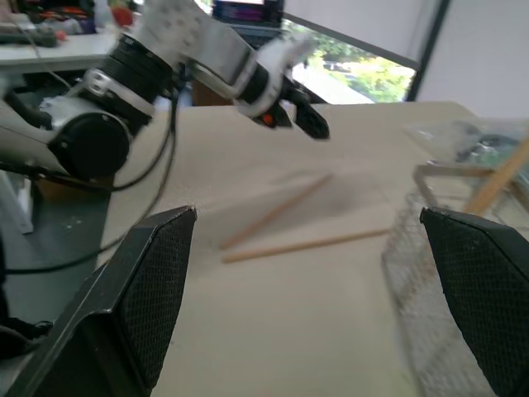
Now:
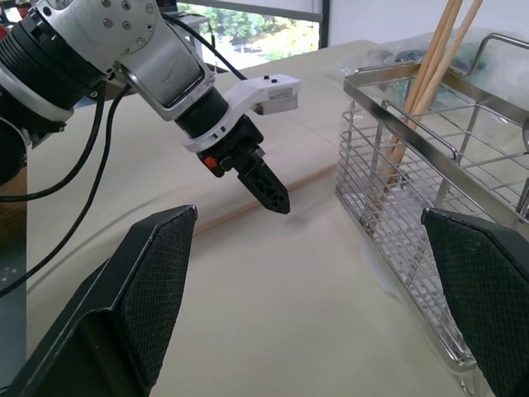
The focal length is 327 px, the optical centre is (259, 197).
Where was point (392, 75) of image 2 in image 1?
[460, 173]
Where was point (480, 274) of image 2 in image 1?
on the gripper
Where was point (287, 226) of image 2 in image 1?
[325, 277]
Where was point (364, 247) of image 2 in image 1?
[391, 321]
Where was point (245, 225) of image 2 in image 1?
[288, 264]
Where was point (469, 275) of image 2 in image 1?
on the gripper
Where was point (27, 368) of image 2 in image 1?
on the gripper
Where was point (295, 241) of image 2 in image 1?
[328, 294]
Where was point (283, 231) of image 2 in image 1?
[320, 281]
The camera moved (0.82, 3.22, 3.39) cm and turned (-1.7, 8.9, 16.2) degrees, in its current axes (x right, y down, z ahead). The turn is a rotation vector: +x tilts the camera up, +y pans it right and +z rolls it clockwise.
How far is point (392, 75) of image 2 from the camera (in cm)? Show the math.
In image 1: (460, 173)
Lens distortion: small
With the camera's turn undone = (460, 173) rotated by (1.7, -8.9, -16.2) degrees = (382, 121)
Parallax in y = 121 - 75 = 46 px
Pixels from centre = 121 - 197 = -76 px
Depth = (focal length * move down - pixels from centre * move ahead) / parallax = (327 * 3.22 - (-76) * 3.39) / 46 = (1052.94 - (-257.64)) / 46 = 1310.58 / 46 = 28.5 cm
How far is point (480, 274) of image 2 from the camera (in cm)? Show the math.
In image 1: it moves with the camera, so can't triangulate
Depth by eye ≈ 7.4 cm
